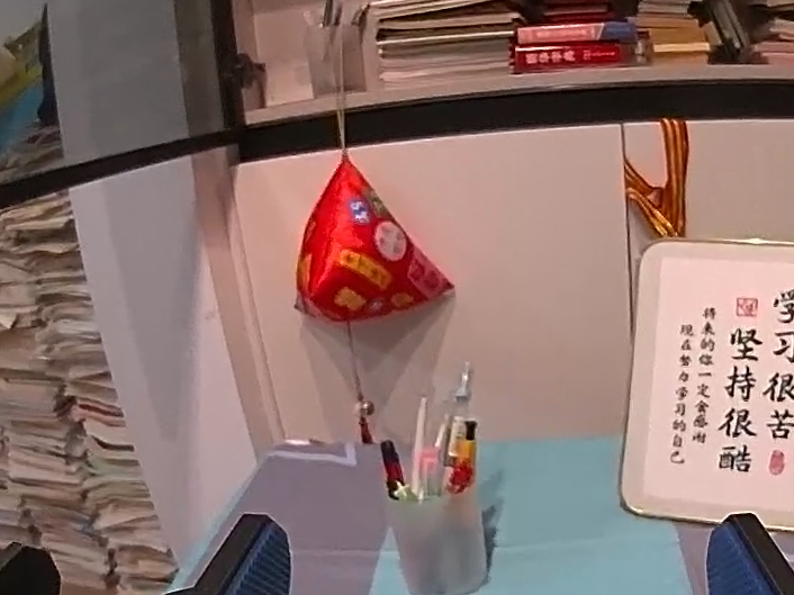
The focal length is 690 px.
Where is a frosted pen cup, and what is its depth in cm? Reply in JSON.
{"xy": [441, 547], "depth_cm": 48.8}
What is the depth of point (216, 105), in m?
0.834
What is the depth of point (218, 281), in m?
0.878
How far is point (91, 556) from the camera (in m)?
1.219
